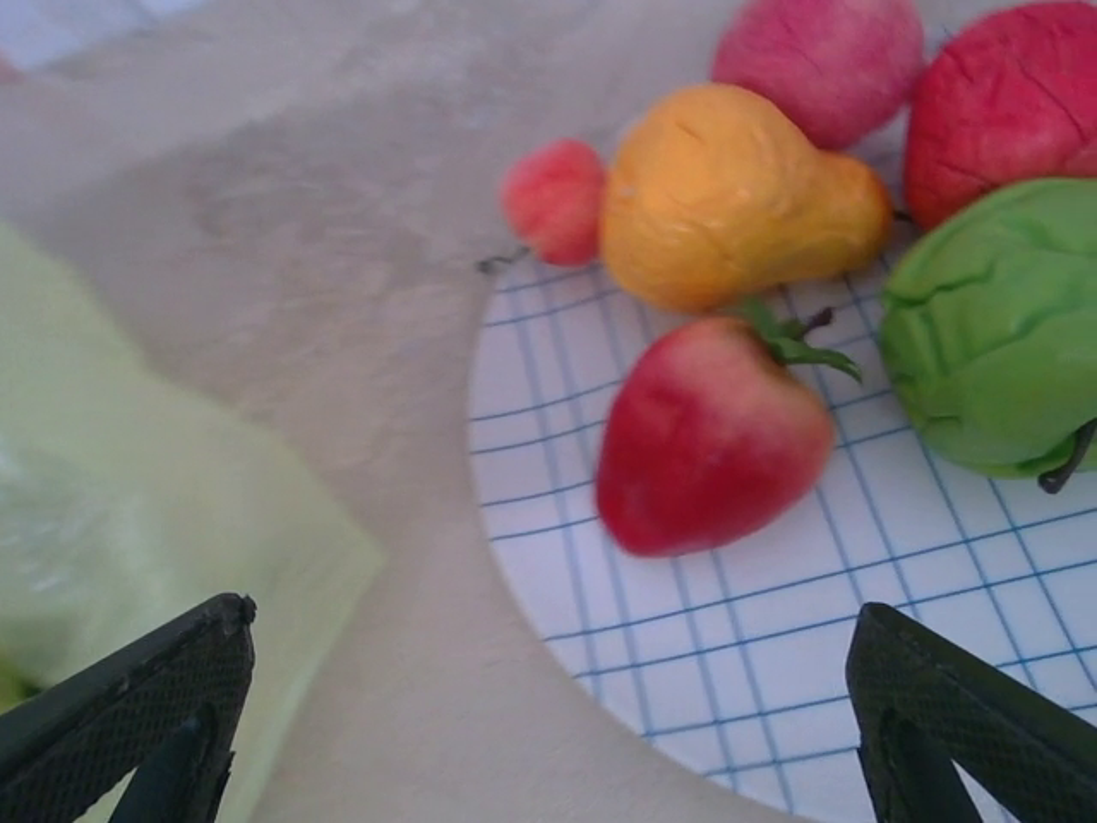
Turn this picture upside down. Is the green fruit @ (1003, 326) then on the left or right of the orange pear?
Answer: Left.
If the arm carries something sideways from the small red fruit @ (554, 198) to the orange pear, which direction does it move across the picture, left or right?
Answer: Right.
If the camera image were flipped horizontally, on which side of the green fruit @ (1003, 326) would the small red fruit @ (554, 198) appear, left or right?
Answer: Right.
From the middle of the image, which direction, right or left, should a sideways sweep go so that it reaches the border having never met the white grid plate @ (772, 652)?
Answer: Left.
